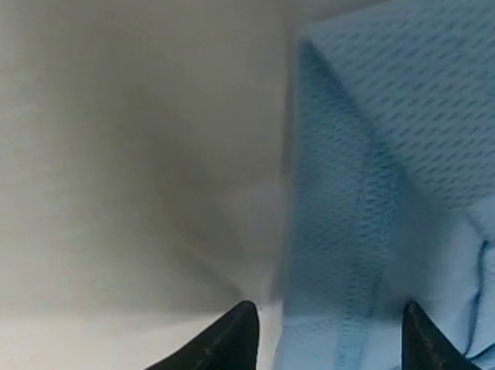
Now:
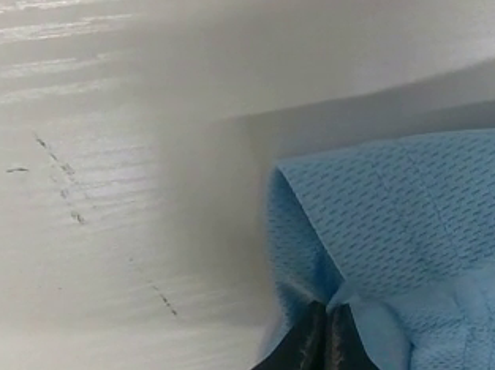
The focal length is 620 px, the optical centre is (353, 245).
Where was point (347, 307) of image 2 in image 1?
moved
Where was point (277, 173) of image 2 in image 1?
moved
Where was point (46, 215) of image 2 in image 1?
out of view
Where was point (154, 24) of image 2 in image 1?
out of view
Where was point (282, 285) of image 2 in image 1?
moved
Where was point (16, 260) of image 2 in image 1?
out of view
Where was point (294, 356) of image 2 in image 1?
on the gripper
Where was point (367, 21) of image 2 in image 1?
out of view
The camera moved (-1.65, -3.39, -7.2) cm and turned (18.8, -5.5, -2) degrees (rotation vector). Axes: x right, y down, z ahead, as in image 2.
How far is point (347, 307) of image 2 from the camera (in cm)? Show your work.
In image 1: it moved, so can't triangulate
Estimated depth ≈ 13.9 cm
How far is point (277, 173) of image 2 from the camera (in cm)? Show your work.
In image 1: it moved, so can't triangulate
Estimated depth ≈ 12.4 cm
